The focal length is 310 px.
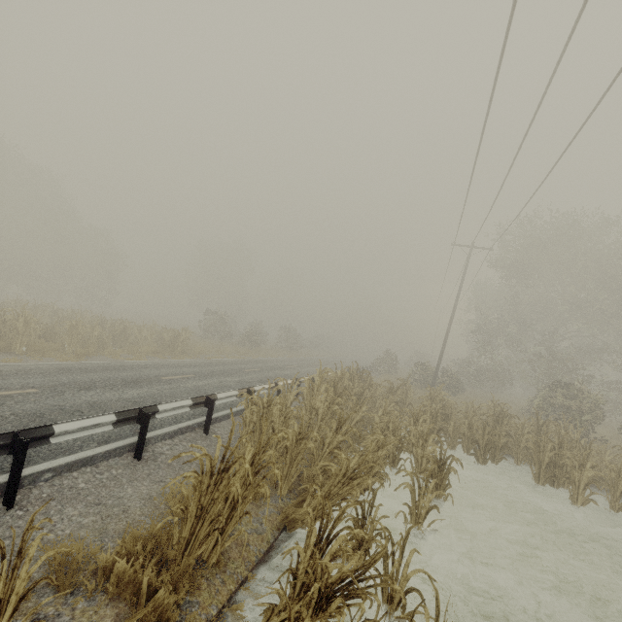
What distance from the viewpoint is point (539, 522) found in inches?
311

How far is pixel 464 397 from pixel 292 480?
21.9 meters

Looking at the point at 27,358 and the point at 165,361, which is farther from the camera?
the point at 165,361

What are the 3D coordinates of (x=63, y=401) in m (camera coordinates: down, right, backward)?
(2.18, -5.94, -7.47)

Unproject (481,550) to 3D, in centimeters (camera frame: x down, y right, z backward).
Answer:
(502, 357, -652)

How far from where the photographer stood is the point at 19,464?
13.4 feet

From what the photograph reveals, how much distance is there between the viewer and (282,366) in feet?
72.4

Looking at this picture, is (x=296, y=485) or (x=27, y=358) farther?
(x=27, y=358)

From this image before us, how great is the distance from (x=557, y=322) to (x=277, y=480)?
1174 inches

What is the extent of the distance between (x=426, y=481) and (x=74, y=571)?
5480 millimetres

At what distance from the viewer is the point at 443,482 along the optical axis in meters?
7.29

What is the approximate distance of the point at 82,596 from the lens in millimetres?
3039

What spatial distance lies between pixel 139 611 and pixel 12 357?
13.4 meters

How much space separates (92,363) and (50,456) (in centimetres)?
838

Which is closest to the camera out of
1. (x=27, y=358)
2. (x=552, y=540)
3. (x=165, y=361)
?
(x=552, y=540)

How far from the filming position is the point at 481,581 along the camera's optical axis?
220 inches

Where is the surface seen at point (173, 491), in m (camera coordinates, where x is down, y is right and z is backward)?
(2.66, -2.03, -4.59)

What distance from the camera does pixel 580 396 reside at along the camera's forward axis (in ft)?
49.8

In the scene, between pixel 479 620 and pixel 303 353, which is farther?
pixel 303 353

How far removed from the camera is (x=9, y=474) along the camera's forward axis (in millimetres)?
4102

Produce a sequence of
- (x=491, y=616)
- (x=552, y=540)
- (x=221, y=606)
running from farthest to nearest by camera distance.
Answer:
(x=552, y=540)
(x=491, y=616)
(x=221, y=606)
